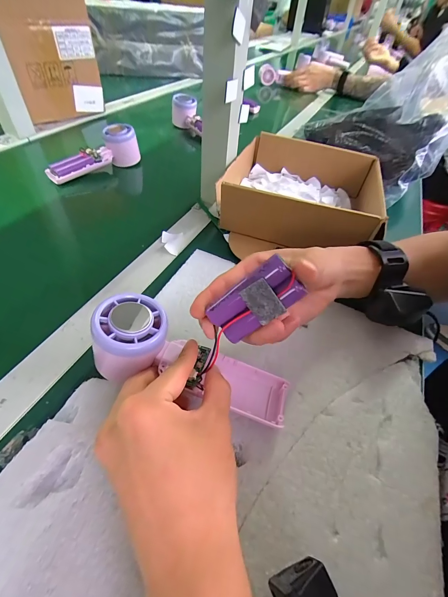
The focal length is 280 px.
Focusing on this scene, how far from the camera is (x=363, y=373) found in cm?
26.5

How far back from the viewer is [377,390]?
25.4 centimetres

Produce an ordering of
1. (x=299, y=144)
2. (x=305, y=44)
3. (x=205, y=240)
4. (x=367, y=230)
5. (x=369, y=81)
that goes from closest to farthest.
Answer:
(x=367, y=230), (x=205, y=240), (x=299, y=144), (x=369, y=81), (x=305, y=44)

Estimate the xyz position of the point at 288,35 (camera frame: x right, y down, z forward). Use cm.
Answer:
(40.6, -166.0, 178.9)

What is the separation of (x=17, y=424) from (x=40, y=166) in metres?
0.578

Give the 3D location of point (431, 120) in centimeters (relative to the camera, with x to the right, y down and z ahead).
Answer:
(32.2, -27.7, 44.2)

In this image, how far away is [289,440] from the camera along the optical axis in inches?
8.78

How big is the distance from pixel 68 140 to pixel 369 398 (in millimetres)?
769

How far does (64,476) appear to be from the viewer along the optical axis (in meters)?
0.197

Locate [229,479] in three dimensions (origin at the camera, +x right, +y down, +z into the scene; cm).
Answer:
(0.3, 9.4, 14.8)

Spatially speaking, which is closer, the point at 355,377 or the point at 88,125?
the point at 355,377

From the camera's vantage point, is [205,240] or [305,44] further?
[305,44]

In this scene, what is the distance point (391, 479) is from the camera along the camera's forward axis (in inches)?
8.14

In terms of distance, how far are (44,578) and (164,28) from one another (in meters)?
1.304

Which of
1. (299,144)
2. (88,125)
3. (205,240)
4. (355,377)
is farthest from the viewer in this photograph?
(88,125)

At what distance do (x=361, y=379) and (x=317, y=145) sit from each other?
0.385 metres

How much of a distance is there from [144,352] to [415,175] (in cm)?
51.0

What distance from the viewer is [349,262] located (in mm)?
275

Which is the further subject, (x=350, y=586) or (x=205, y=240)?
(x=205, y=240)

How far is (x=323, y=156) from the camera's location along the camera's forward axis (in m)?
0.477

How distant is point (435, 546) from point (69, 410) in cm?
27.2

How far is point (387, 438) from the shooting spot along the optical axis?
0.226 meters

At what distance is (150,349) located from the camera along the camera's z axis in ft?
0.695
